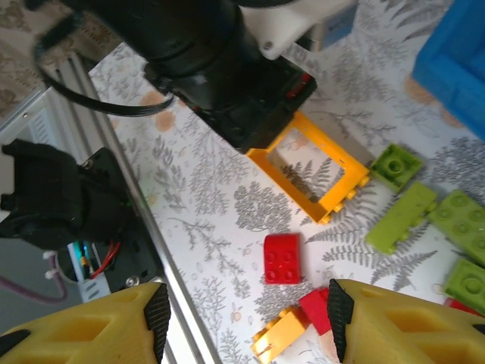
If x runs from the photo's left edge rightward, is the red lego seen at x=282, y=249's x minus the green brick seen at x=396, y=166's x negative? Yes
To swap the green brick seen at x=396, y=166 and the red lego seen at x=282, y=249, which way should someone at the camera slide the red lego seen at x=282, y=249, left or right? Right
